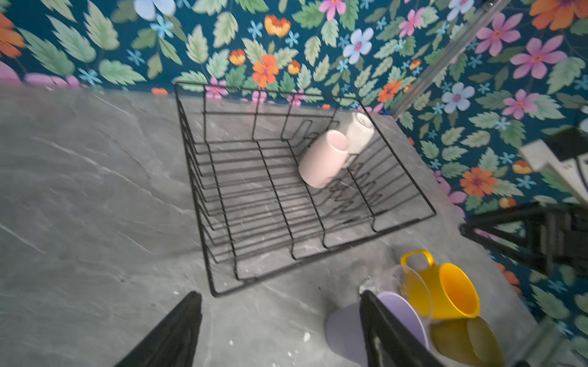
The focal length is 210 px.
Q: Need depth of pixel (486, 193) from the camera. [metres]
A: 0.638 metres.
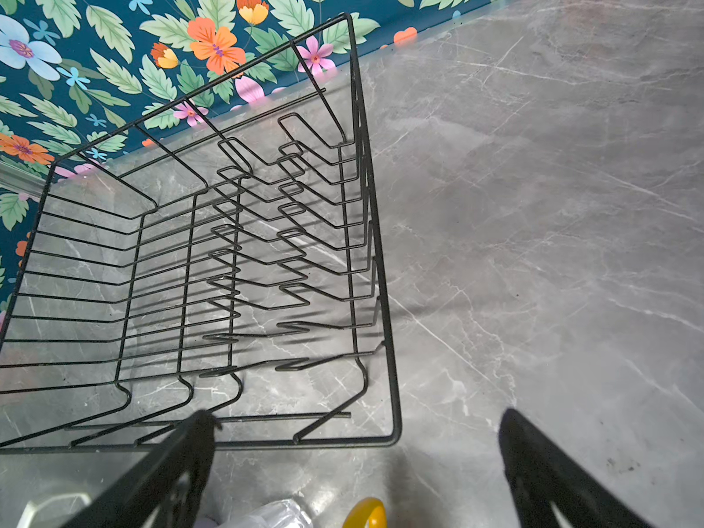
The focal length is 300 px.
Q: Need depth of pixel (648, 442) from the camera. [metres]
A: 0.208 metres.
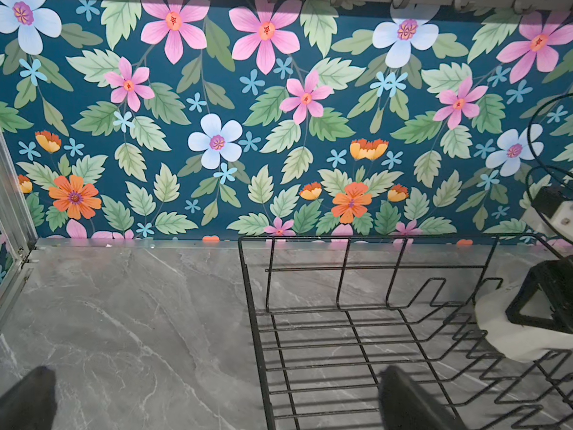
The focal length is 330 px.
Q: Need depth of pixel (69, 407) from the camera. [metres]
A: 0.349 metres.
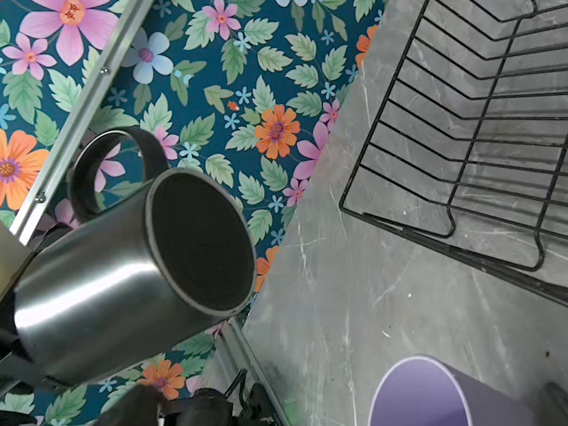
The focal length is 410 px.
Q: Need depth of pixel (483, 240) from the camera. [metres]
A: 0.406 metres.
